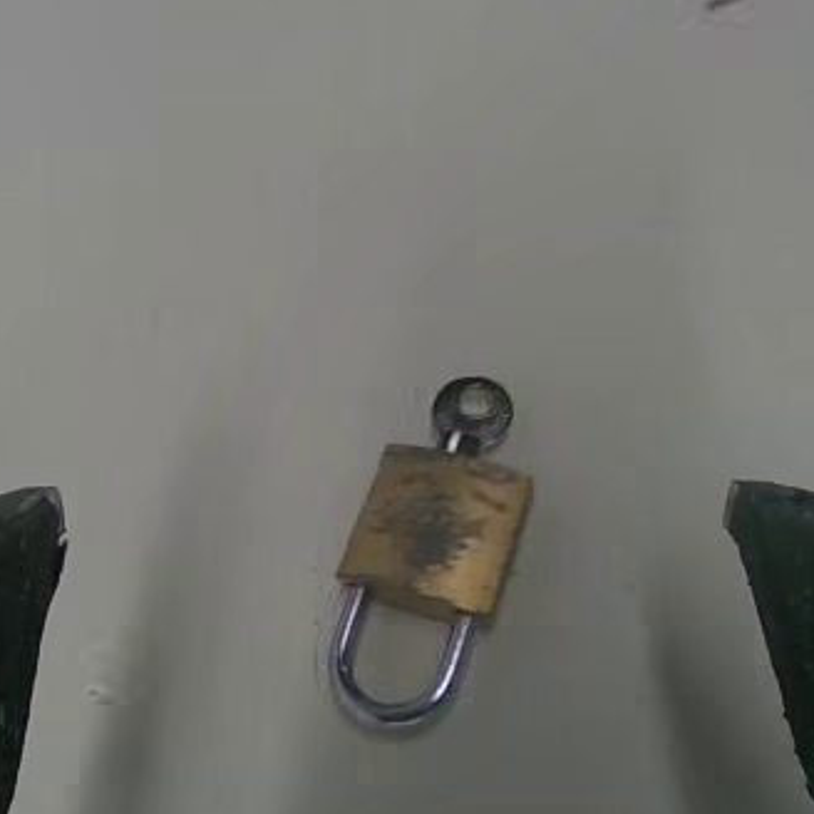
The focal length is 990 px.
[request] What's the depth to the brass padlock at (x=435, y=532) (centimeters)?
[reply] 14.4 centimeters.
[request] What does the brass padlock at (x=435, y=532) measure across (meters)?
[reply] 0.023 meters.
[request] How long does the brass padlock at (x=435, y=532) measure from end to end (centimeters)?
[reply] 5.8 centimeters.
